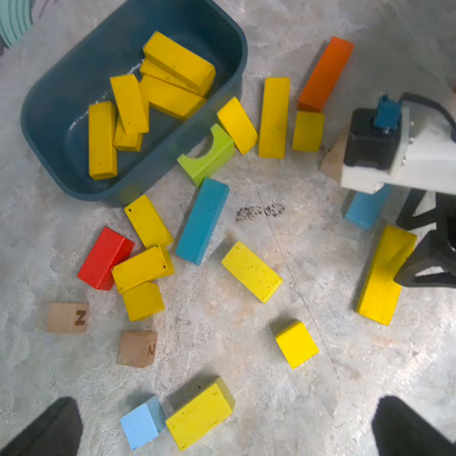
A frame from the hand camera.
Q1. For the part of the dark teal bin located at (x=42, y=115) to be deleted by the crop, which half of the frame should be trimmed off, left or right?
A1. left

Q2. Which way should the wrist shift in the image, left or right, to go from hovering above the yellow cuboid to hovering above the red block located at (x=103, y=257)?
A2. left

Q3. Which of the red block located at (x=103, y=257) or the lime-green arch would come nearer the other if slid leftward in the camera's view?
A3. the lime-green arch

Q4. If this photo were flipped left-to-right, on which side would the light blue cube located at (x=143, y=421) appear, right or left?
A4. right

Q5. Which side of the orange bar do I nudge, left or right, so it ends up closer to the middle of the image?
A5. right

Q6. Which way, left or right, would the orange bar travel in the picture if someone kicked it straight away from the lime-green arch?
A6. right

